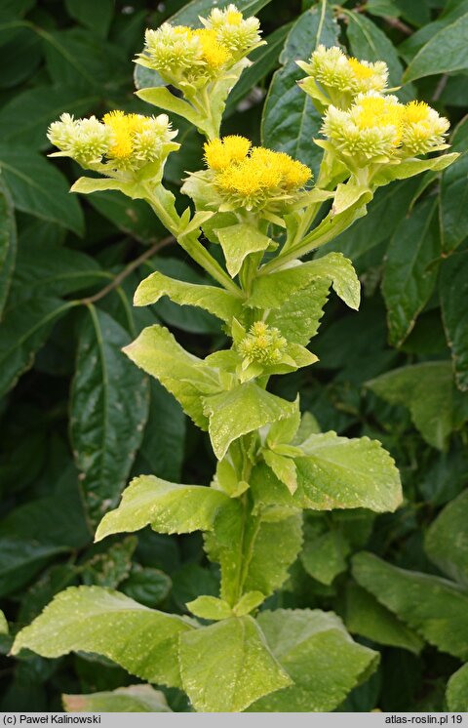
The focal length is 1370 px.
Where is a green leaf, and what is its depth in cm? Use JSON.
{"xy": [105, 411], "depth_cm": 65.6}
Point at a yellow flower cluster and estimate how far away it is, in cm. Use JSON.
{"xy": [114, 140], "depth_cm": 42.3}
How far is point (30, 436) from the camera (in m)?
0.805
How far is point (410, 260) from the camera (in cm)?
61.5
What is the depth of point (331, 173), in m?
0.453
